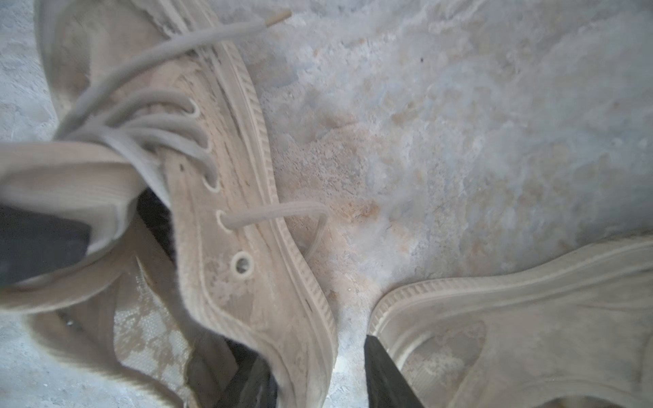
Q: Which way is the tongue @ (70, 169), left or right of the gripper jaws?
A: left
